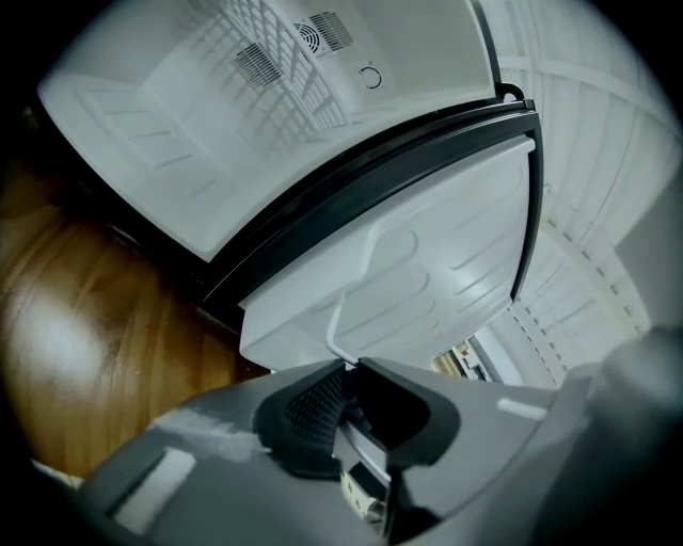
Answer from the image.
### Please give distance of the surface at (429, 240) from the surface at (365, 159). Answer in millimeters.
102 millimeters

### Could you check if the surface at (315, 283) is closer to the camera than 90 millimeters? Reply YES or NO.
NO

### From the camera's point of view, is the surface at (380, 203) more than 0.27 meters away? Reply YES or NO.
NO

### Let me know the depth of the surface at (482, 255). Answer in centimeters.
18.5 centimeters

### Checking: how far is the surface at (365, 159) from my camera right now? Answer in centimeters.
9.8 centimeters

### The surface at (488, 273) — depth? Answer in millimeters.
212 millimeters

